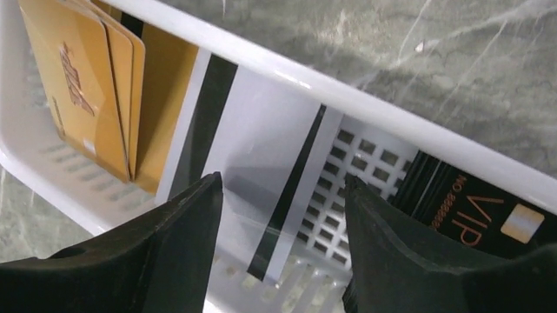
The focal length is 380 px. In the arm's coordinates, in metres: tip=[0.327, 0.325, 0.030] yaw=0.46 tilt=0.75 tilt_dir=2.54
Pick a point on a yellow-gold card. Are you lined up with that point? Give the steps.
Yellow-gold card: at (67, 32)
Going straight down, the gripper lands at: (280, 182)
Error right in the picture ≈ -0.083 m
Error up in the picture ≈ 0.058 m
Picture right, in the arm's axes = (cos(yaw), sin(yaw)) = (cos(0.46), sin(0.46)) = (0.896, 0.444)
Picture up, in the arm's axes = (-sin(yaw), cos(yaw)) = (-0.444, 0.896)
Move = error right × picture right + error up × picture up = -0.083 × (0.896, 0.444) + 0.058 × (-0.444, 0.896) = (-0.100, 0.015) m
Goal = tip + move = (0.327, 0.325) + (-0.100, 0.015) = (0.227, 0.340) m
Length of the move = √((-0.100)² + 0.015²) = 0.101 m
Lined up (within 0.02 m)? 0.101 ≥ 0.02, so no
